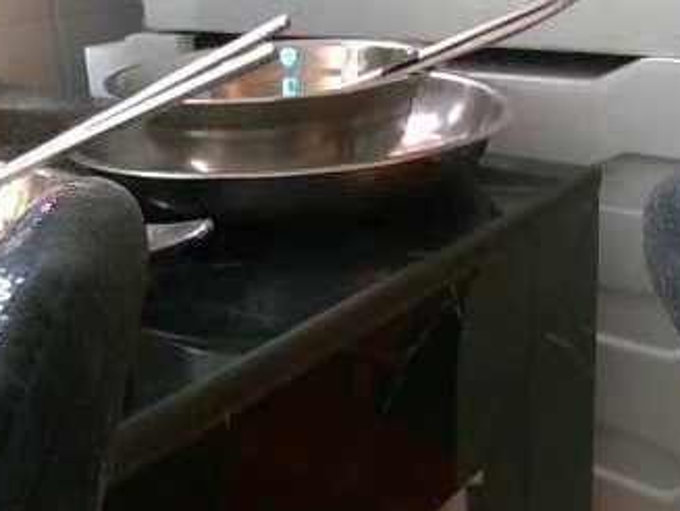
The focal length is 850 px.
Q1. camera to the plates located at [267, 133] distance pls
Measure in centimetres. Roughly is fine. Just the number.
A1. 32

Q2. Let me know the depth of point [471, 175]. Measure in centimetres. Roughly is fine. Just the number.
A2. 36

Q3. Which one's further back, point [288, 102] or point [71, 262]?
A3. point [288, 102]

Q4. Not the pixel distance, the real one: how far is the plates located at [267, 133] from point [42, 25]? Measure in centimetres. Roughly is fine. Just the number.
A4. 54

